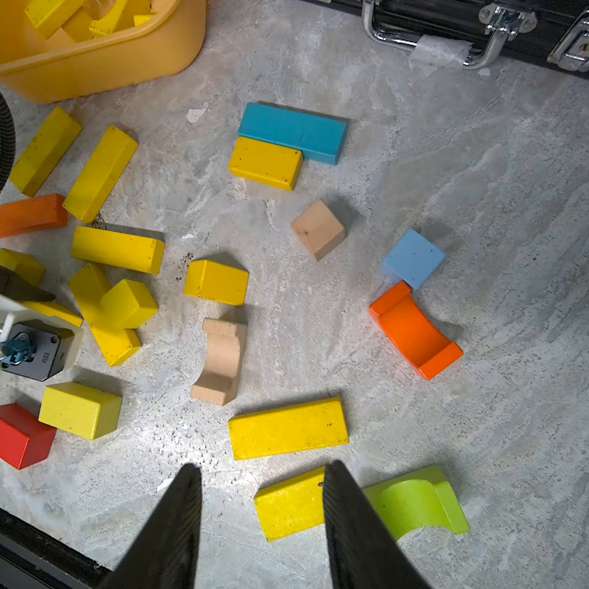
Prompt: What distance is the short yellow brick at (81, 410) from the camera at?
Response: around 11 in

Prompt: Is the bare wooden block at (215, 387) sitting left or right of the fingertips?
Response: left

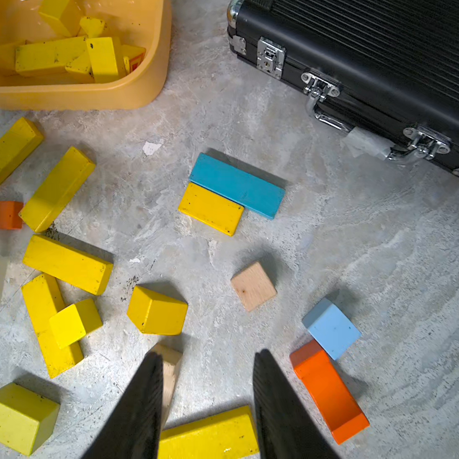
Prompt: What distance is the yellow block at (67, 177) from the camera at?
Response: around 12 in

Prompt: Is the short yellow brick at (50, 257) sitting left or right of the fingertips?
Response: left

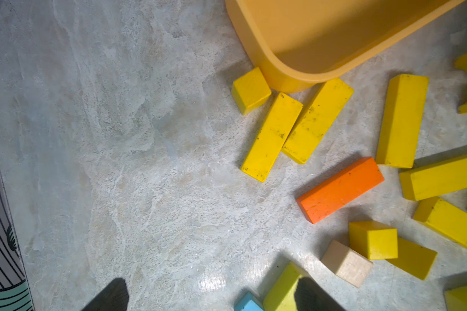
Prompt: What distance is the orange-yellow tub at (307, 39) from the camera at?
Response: around 9 in

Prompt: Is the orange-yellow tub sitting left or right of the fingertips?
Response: right

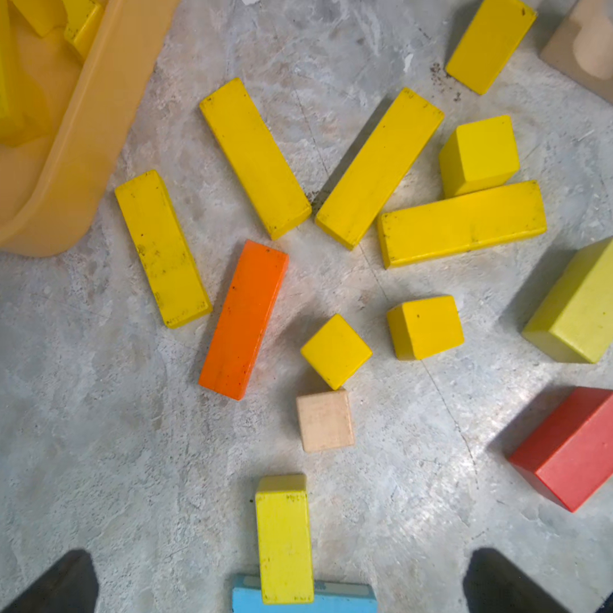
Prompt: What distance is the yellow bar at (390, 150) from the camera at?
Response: around 9 in

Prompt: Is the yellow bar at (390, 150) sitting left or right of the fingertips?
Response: right

